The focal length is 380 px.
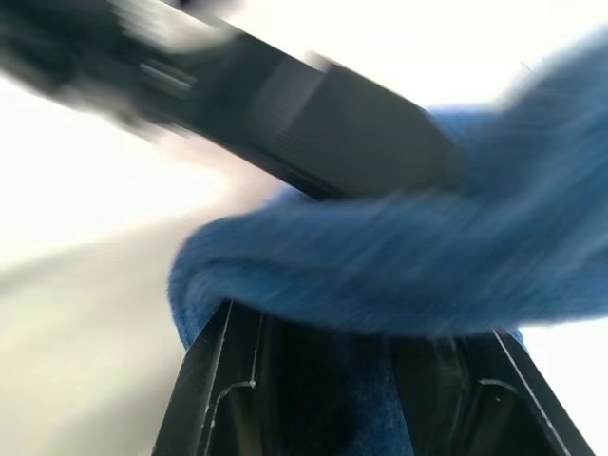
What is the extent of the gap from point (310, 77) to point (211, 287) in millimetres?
49

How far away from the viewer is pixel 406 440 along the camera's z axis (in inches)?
3.15

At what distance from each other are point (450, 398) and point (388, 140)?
0.152 feet

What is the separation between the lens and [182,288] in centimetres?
6.9

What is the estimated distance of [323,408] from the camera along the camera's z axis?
0.264 feet

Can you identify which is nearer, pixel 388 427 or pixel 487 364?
pixel 487 364

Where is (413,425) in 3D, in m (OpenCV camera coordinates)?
(0.021, 0.036, 0.068)

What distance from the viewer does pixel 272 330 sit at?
0.065 m

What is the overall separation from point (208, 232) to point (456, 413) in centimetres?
5.0

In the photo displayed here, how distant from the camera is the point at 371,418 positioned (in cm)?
8.0

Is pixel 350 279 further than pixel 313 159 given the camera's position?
No

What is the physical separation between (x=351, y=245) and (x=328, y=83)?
4.2 cm

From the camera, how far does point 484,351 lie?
0.202ft

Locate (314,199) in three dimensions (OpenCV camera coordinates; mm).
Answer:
(3, -6, 77)

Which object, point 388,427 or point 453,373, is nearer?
point 453,373

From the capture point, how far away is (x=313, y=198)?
7.7cm

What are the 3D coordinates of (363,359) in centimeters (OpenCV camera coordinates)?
(1.4, 2.8, 8.0)

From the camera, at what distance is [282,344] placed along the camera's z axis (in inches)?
2.75

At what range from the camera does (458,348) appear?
61 millimetres
